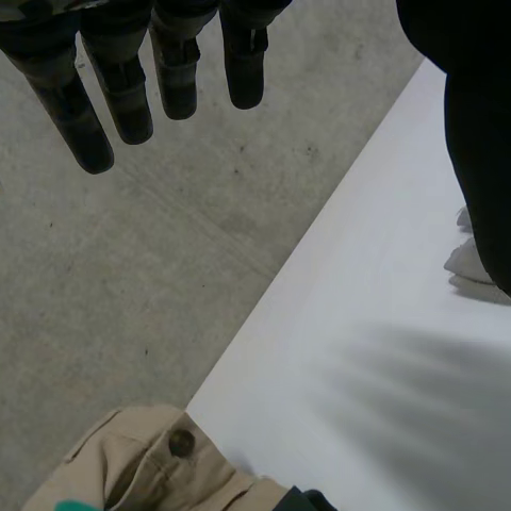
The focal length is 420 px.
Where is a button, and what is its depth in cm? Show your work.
Position in the image: (181, 442)
Edges: (182, 429), (182, 457)
Apparent size = 457 − 429 = 28 px
Actual size ≈ 1.9 cm
Distance = focal length × actual size / apparent size = 420 × 1.9 / 28 = 28.5 cm
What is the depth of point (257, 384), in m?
0.47
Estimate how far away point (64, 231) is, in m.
0.60
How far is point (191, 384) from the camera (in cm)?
64.7
